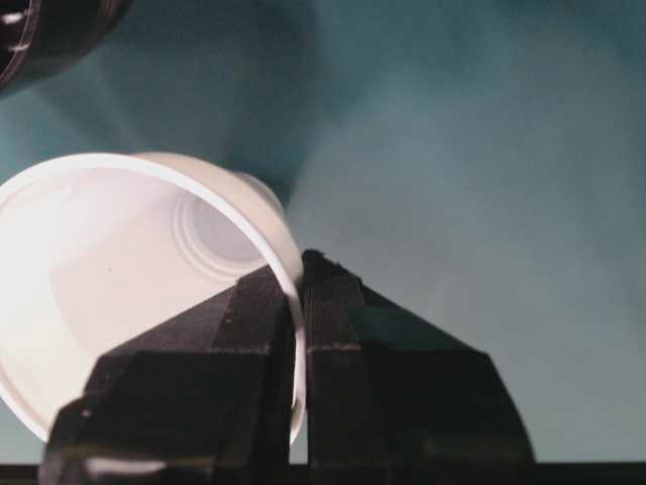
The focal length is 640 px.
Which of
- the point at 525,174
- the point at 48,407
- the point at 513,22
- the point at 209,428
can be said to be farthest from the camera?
the point at 525,174

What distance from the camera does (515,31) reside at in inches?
7.23

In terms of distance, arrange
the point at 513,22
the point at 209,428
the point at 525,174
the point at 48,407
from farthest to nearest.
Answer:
the point at 525,174 > the point at 513,22 > the point at 48,407 > the point at 209,428

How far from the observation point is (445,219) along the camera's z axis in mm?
214

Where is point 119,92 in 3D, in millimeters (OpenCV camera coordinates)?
(-69, -57, 200)

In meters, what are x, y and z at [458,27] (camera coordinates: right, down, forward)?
(0.036, -0.072, 0.184)

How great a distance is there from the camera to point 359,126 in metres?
0.201

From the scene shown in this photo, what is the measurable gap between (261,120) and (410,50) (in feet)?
0.168

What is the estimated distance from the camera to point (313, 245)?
0.223 m

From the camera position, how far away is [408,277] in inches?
8.89

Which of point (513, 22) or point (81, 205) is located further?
point (513, 22)

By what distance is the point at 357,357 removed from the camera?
7.1cm

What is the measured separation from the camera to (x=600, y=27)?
182 mm

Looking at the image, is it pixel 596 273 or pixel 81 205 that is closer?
pixel 81 205

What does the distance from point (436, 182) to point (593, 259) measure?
0.062m

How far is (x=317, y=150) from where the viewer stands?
20.6 cm

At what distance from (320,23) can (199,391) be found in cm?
15.1

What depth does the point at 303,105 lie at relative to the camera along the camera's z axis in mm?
199

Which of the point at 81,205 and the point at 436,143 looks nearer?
the point at 81,205

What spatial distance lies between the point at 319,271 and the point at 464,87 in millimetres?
110

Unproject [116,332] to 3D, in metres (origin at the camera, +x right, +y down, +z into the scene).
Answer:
(-0.052, 0.014, 0.149)

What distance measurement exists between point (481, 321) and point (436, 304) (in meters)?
0.018

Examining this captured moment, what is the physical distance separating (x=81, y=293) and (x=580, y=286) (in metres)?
0.165
